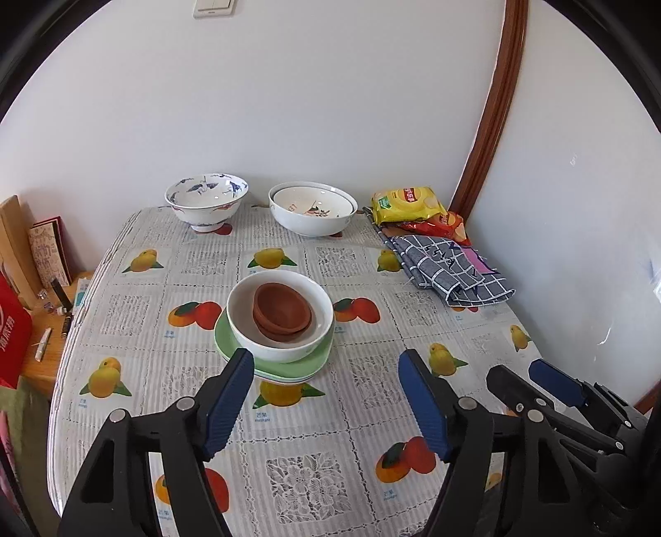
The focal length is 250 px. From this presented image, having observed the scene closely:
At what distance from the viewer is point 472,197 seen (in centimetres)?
70.3

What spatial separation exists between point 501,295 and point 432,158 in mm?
445

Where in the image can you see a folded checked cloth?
(450, 269)

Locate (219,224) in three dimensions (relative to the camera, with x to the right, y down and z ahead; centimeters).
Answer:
(-22.7, -13.3, 49.3)

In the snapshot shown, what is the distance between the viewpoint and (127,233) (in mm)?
427

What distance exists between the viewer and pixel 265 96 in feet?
1.435

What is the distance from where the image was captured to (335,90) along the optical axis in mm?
463

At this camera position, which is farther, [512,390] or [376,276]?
[376,276]

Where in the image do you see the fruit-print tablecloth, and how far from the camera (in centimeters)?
[305, 467], 22.0 centimeters

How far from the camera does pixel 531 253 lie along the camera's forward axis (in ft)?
1.749

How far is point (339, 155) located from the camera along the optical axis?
1.918 feet

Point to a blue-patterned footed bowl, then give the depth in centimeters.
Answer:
(207, 200), 52.0 centimeters

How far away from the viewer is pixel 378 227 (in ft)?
2.016

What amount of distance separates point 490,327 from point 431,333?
0.533 ft

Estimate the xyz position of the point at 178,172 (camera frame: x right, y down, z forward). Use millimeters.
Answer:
(-358, -280, 493)

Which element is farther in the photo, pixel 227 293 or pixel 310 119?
pixel 310 119

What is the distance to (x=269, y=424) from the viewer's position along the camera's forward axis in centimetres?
24.9

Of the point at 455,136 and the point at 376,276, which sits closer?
the point at 376,276

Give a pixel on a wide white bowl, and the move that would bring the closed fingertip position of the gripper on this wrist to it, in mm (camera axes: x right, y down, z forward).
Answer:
[312, 208], offset (-33, -226, 466)

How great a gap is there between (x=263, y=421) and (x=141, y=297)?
274 millimetres

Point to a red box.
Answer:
(12, 334)

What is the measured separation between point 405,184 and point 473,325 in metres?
0.462
